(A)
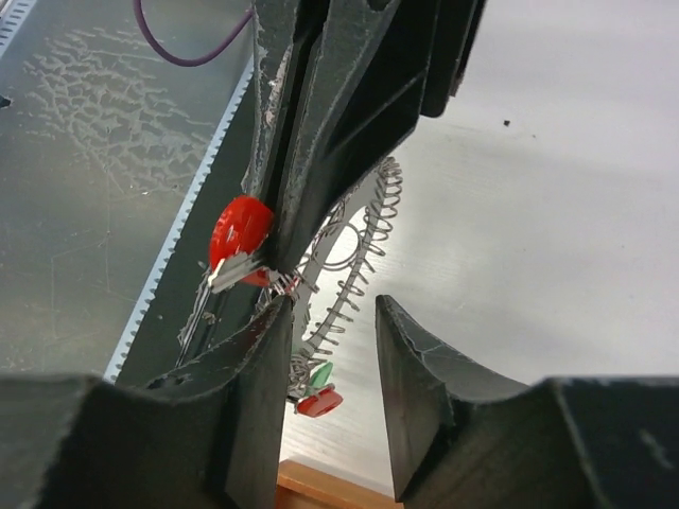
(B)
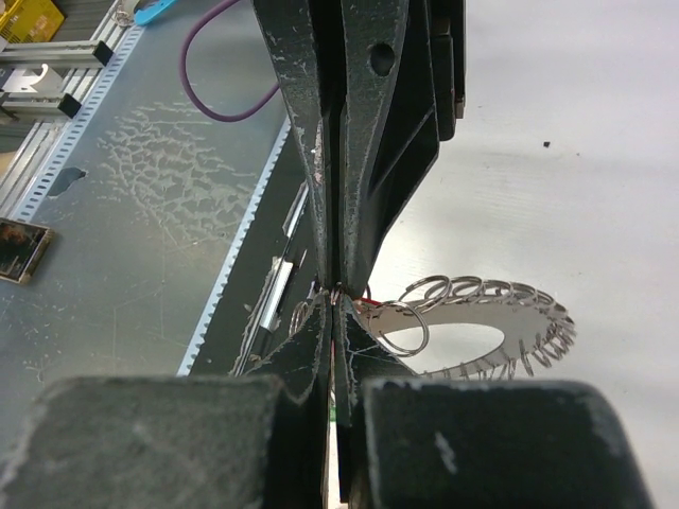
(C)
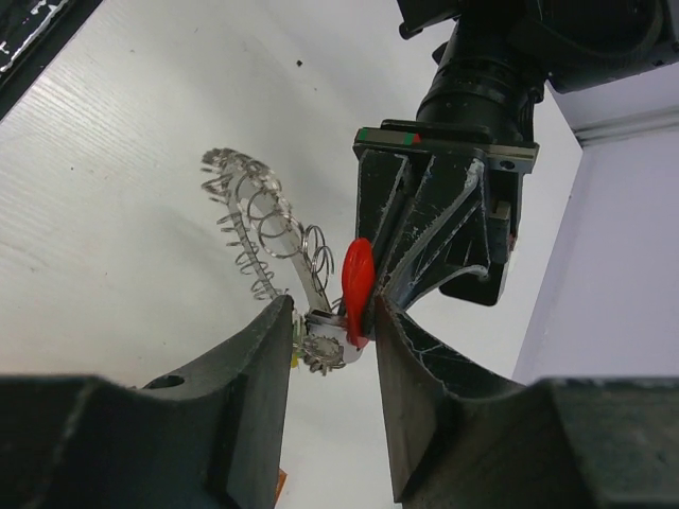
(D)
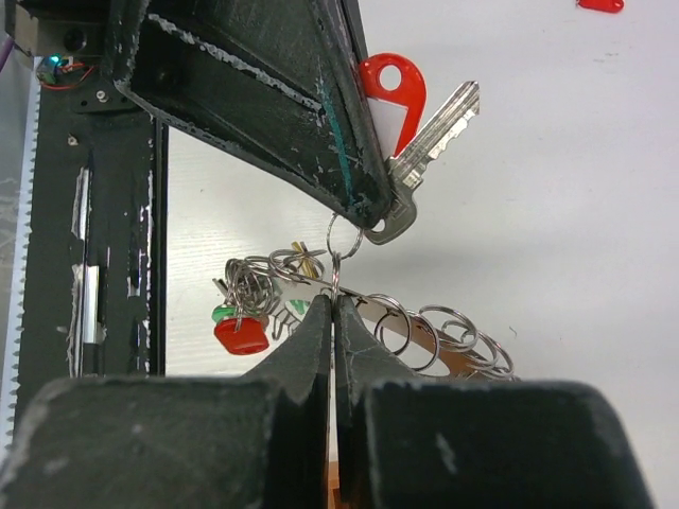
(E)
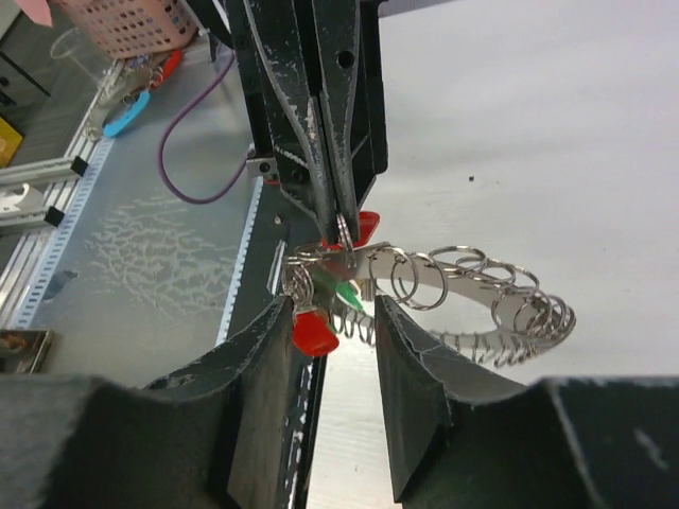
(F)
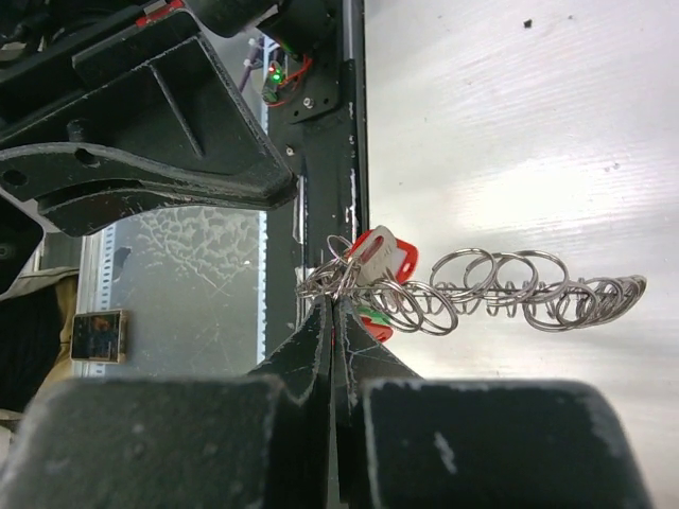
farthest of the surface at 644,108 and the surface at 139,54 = the surface at 644,108
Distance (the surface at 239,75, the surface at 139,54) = 393 mm
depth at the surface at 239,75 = 517 mm
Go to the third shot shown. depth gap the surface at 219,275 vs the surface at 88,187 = 62 mm
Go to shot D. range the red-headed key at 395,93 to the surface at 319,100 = 20 mm
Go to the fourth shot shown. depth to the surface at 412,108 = 112 mm
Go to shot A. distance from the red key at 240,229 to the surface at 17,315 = 435 mm
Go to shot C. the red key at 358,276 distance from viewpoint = 147 mm
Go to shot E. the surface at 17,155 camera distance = 2484 mm
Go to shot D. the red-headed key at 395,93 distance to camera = 111 mm
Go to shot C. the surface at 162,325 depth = 337 mm
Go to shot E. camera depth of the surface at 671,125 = 427 mm
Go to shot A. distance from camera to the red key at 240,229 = 106 mm
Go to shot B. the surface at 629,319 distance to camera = 313 mm
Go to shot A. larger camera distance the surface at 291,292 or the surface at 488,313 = the surface at 488,313
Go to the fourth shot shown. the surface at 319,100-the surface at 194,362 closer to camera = the surface at 319,100
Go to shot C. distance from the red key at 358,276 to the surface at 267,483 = 78 mm
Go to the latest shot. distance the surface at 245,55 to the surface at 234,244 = 240 mm
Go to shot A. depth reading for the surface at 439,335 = 353 mm
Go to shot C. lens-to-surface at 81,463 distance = 30 mm
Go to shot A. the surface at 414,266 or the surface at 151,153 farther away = the surface at 151,153
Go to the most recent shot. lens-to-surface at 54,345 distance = 938 mm
